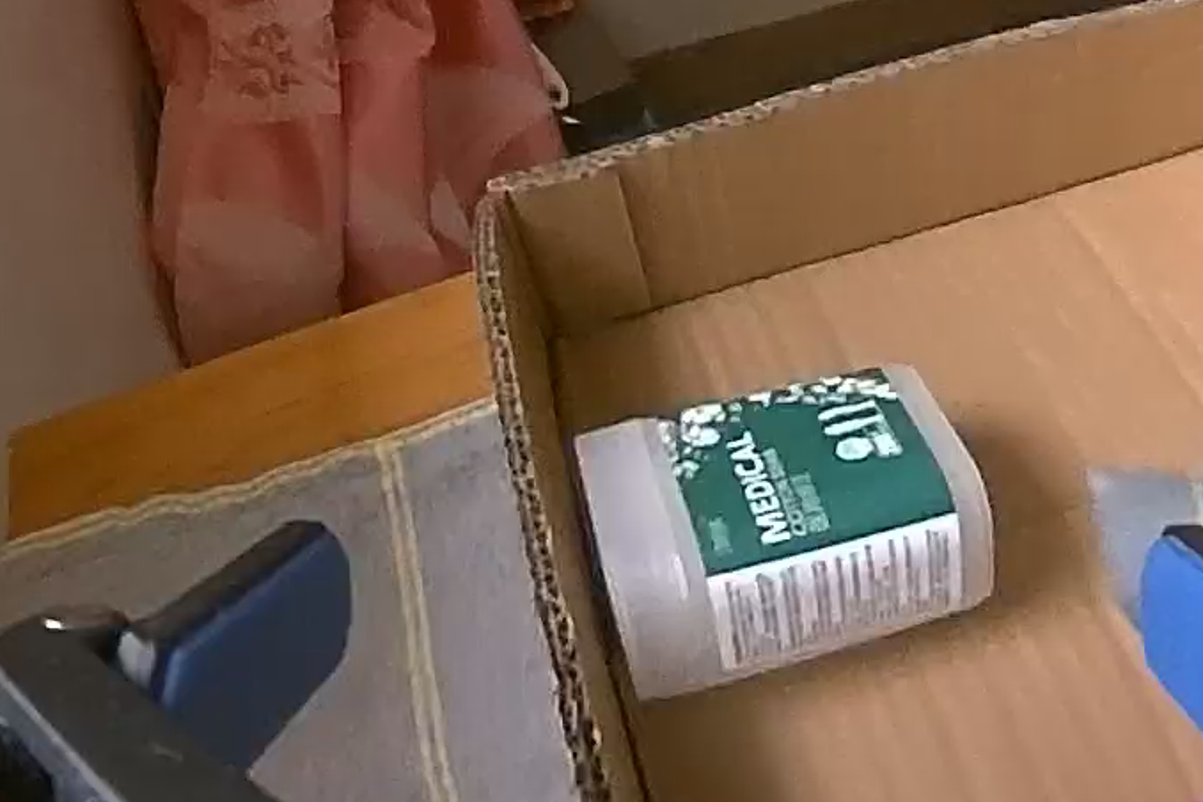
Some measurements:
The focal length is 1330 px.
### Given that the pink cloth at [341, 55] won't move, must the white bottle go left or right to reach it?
Left

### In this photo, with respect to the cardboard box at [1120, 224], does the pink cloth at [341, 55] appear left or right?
Left

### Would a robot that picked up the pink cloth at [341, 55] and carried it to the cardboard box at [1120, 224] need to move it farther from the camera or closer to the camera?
Closer

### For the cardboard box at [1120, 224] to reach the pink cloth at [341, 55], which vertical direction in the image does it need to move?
Up

